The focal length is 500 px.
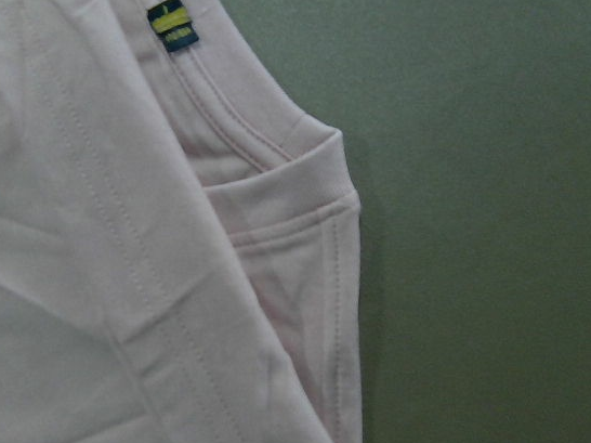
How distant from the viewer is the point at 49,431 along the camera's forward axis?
149mm

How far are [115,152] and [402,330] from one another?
0.104 m

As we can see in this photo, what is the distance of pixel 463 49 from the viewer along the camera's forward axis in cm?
15.9

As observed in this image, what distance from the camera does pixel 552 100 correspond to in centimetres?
15.6

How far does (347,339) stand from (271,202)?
4.7 cm

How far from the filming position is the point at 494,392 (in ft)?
0.480

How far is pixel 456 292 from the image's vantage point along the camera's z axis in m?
0.150

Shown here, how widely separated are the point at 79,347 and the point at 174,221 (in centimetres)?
4.8

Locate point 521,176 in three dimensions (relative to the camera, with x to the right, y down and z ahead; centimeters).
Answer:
(6.8, -1.4, 15.3)

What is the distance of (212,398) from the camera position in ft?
0.485

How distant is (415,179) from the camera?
155mm

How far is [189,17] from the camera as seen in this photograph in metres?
0.163

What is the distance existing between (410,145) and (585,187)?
5.3 centimetres

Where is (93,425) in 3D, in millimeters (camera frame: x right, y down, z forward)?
(-61, 61, 149)

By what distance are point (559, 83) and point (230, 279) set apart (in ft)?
0.385

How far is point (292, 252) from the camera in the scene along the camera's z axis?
0.499 ft

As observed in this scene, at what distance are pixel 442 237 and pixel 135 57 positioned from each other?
0.370ft

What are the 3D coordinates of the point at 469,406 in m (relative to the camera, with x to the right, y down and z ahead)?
(0.051, 0.054, 0.146)
